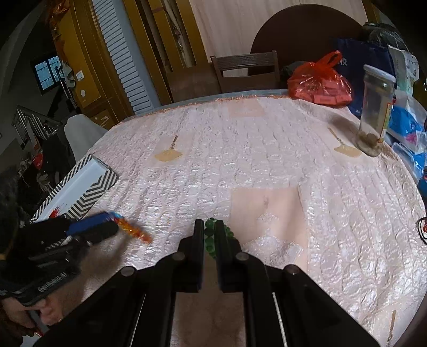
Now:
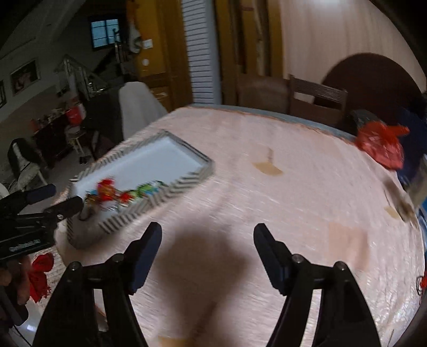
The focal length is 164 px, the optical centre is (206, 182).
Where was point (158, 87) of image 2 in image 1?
[100, 113]
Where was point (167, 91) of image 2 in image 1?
[108, 114]
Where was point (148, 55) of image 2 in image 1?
[83, 86]
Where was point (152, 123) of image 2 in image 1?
[89, 150]
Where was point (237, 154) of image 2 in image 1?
[143, 153]
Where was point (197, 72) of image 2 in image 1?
[129, 86]
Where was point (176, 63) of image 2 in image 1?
[109, 84]
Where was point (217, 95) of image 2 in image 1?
[154, 101]
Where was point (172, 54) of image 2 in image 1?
[103, 77]
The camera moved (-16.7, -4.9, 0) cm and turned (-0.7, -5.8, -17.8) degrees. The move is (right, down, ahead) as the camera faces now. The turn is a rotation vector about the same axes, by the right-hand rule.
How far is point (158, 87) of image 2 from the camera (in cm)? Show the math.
Same point in image 1: (100, 113)
Lens distortion: too large to triangulate
Estimated depth ≈ 116.3 cm
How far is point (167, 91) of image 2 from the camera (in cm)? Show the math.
Same point in image 1: (108, 114)
Lens distortion: too large to triangulate
Estimated depth ≈ 115.5 cm
